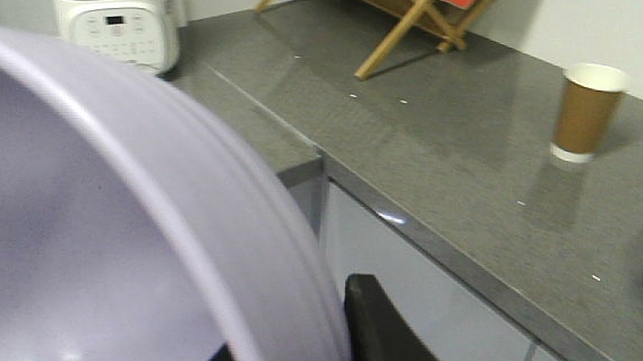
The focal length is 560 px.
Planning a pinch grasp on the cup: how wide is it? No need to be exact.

7 centimetres

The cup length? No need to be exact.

15 centimetres

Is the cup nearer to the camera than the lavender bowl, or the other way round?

the lavender bowl

